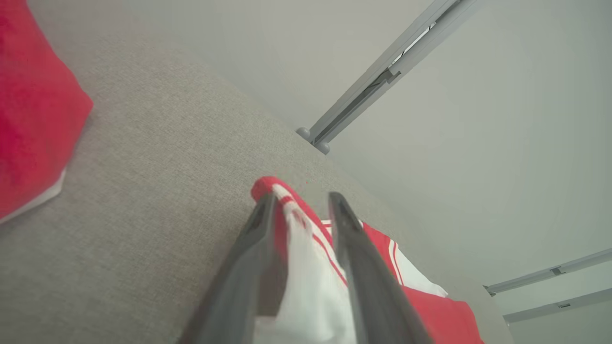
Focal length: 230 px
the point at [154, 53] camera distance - 226 millimeters
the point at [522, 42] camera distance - 454 millimeters
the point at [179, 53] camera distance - 255 millimeters
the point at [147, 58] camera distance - 214 millimeters
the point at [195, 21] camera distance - 502 millimeters
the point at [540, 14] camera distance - 419 millimeters
